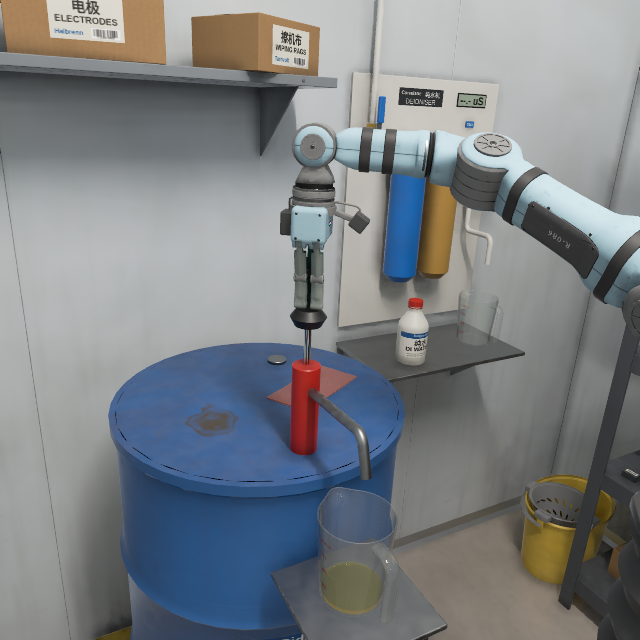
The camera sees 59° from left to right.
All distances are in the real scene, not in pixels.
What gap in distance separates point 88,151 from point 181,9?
1.211ft

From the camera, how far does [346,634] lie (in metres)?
0.82

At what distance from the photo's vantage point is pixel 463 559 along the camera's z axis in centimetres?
213.2

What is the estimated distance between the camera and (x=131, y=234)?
1.34 m

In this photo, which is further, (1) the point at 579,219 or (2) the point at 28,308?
(2) the point at 28,308

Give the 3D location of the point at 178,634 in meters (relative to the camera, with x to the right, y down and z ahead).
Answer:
(-0.259, 0.575, 1.040)

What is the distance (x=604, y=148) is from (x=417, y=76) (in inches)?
33.28

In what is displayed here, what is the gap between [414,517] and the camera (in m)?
2.17

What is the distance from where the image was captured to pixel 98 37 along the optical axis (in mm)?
989

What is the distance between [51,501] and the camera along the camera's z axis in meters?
1.47

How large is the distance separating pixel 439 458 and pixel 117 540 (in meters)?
1.15

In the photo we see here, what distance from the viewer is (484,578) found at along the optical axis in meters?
2.05

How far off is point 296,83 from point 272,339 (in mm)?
711

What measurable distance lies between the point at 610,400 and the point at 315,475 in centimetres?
115.9

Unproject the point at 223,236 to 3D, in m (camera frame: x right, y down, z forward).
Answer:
(-0.246, -0.213, 1.450)

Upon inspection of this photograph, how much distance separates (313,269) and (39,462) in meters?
0.99

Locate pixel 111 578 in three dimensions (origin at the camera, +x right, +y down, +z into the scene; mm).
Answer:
(-598, 742, 1631)

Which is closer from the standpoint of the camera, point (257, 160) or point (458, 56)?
point (257, 160)

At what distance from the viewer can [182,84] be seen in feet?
4.22

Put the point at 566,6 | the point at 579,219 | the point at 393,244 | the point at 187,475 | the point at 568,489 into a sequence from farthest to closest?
the point at 568,489 → the point at 566,6 → the point at 393,244 → the point at 187,475 → the point at 579,219

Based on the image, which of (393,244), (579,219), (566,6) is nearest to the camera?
(579,219)

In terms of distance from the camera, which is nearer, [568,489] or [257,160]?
[257,160]

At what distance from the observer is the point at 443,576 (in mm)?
2049
